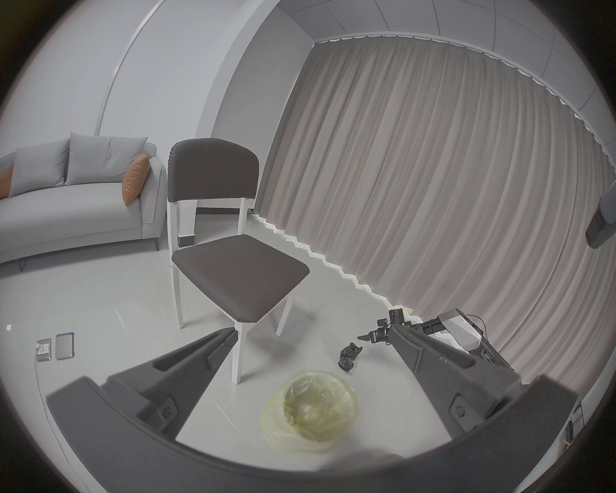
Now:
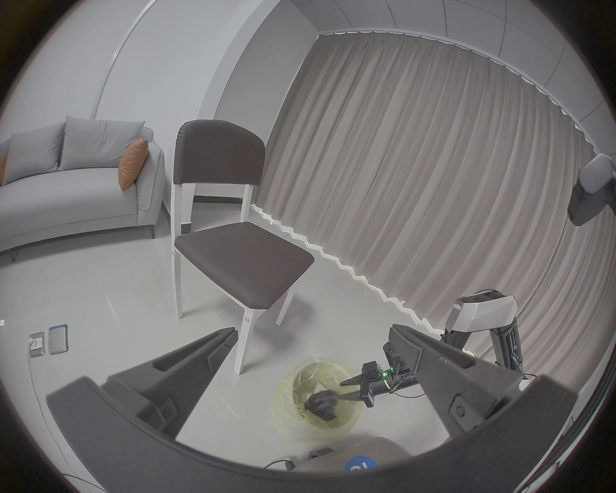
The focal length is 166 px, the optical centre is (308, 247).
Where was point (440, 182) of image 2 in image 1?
[442, 185]
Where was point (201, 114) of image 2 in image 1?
[200, 126]
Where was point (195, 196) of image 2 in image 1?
[199, 208]
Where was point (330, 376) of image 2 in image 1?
[326, 388]
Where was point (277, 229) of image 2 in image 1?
[281, 239]
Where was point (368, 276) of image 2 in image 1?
[371, 285]
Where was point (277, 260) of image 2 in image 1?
[270, 273]
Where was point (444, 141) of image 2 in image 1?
[443, 143]
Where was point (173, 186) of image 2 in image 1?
[168, 203]
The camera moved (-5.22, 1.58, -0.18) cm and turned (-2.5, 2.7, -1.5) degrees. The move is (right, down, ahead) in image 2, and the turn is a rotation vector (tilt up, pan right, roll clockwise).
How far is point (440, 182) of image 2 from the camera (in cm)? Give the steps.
Same point in image 1: (442, 185)
Lens distortion: too large to triangulate
Depth ≈ 115.5 cm
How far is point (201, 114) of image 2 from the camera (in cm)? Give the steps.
Same point in image 1: (200, 126)
Lens distortion: too large to triangulate
Depth ≈ 77.2 cm
